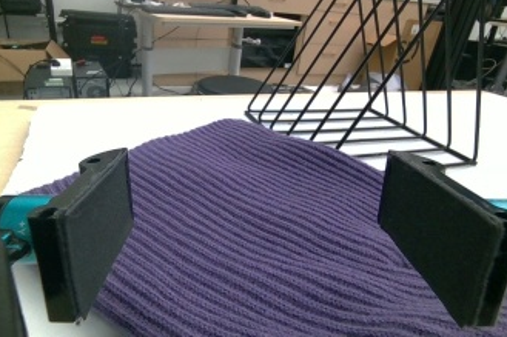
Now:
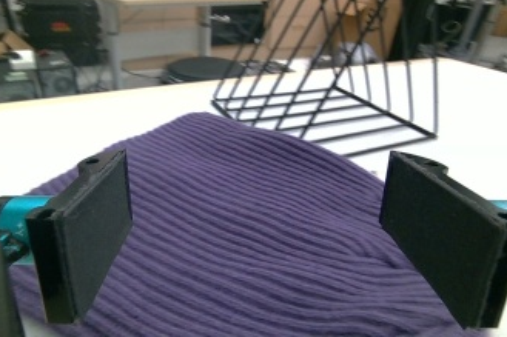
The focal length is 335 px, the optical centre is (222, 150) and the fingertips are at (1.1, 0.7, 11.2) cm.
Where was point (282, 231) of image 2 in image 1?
[318, 235]
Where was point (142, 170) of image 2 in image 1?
[179, 165]
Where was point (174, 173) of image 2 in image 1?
[210, 171]
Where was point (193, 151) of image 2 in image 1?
[228, 154]
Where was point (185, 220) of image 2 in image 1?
[220, 216]
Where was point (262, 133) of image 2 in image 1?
[298, 141]
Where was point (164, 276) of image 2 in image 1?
[198, 265]
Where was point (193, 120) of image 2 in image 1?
[229, 126]
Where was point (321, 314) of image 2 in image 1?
[359, 317]
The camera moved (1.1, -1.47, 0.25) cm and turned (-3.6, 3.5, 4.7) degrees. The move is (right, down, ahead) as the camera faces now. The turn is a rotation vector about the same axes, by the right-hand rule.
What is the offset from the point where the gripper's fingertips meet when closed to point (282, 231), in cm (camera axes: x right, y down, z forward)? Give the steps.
Same point in image 1: (318, 235)
Lens distortion: small
Corrected for the turn = (318, 235) rotated by (3.6, -3.5, -4.7) degrees = (301, 205)
Parallax in y = 205 - 231 = -26 px
Pixels from centre = 205 - 150 = 55 px
Depth = (focal length × move down - pixels from centre × move ahead) / parallax = (335 × (-1.47) - 55 × 0.25) / (-26) = (-492.45 - 13.75) / (-26) = -506.2 / (-26) = 19.5 cm
Right of the camera = (x - centre x) × depth / focal length = (282 - 222) × 19.5 / 335 = 3.5 cm
Down from the camera = (y - centre y) × depth / focal length = (231 - 150) × 19.5 / 335 = 4.7 cm
Offset = (right, down, depth) - fingertips = (3.5, 4.7, 19.5) - (1.1, 0.7, 11.2) = (2.4, 4.0, 8.3) cm
If I closed now, would that point be between the fingertips? no
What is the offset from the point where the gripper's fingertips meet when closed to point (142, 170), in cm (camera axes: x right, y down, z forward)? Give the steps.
Same point in image 1: (179, 165)
Lens distortion: small
Corrected for the turn = (179, 165) rotated by (3.6, -3.5, -4.7) degrees = (159, 148)
Parallax in y = 148 - 170 = -22 px
Pixels from centre = 148 - 150 = -2 px
Depth = (focal length × move down - pixels from centre × move ahead) / parallax = (335 × (-1.47) - (-2) × 0.25) / (-22) = (-492.45 - (-0.5)) / (-22) = -491.95 / (-22) = 22.4 cm
Right of the camera = (x - centre x) × depth / focal length = (142 - 222) × 22.4 / 335 = -5.3 cm
Down from the camera = (y - centre y) × depth / focal length = (170 - 150) × 22.4 / 335 = 1.3 cm
Offset = (right, down, depth) - fingertips = (-5.3, 1.3, 22.4) - (1.1, 0.7, 11.2) = (-6.4, 0.6, 11.2) cm
If I closed now, would that point be between the fingertips? no
